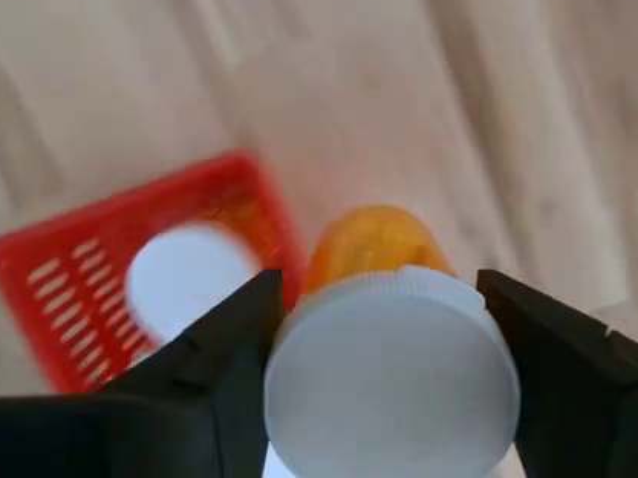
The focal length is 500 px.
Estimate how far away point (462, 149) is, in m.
0.22
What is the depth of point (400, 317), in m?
0.08
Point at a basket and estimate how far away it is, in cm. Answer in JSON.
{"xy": [58, 262], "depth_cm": 20.8}
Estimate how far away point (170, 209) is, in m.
0.23
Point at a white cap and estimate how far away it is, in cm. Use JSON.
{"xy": [390, 380], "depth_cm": 7.8}
